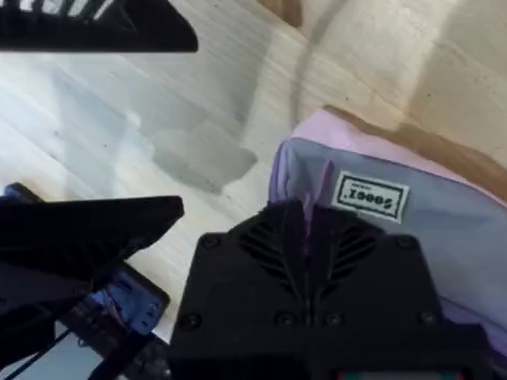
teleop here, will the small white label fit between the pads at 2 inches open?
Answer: yep
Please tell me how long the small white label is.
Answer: 1.5 inches
